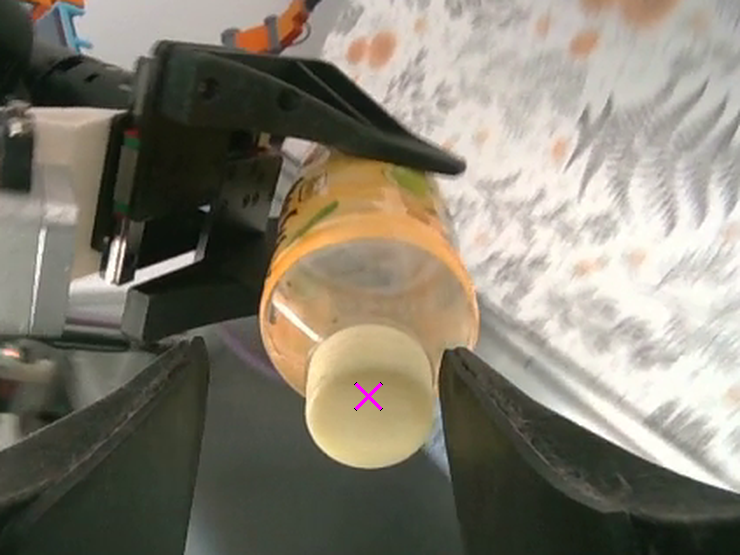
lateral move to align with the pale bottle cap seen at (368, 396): 10 millimetres right
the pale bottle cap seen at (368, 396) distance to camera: 155 millimetres
